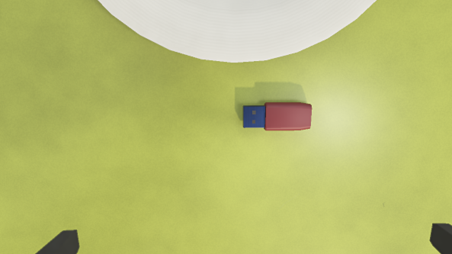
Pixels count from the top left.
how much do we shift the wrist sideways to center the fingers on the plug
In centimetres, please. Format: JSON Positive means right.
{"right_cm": 2.3}
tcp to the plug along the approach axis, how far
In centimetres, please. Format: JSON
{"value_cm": 8.7}
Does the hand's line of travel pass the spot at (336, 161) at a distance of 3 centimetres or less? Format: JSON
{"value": false}
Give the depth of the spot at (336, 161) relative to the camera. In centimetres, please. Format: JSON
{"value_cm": 19.2}
